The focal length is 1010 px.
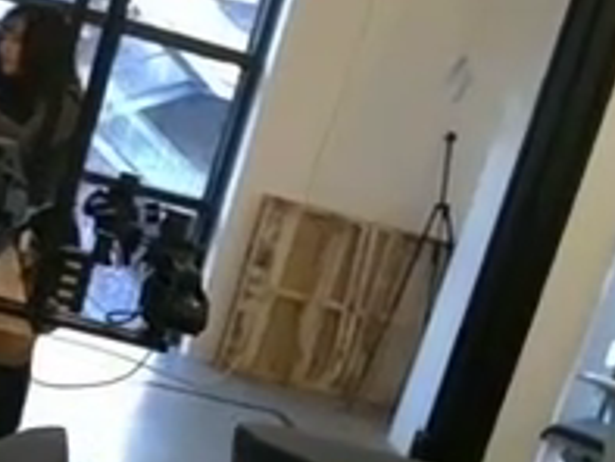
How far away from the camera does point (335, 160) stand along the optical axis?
16.772 ft

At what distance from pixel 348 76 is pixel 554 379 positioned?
5.495 feet

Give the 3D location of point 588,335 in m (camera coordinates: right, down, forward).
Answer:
(1.198, 0.474, 4.863)

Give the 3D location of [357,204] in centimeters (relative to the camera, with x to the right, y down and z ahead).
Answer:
(21.5, -12.3, 516.3)

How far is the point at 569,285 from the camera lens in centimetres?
480.5

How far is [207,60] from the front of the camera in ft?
16.48

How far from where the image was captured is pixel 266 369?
5.23 m

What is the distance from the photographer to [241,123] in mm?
5094

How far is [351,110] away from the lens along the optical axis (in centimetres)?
509.9

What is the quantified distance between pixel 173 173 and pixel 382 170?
3.321 ft

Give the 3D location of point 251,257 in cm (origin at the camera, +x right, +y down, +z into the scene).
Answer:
(-29.5, 13.5, 513.8)

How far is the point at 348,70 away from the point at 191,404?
1763 mm

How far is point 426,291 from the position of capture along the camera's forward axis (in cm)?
534.7

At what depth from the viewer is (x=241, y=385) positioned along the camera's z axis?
5.15 metres

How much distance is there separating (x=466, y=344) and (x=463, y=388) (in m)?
0.03

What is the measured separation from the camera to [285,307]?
522.0cm

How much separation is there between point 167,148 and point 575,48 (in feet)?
14.45

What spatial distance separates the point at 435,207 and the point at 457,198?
114 mm
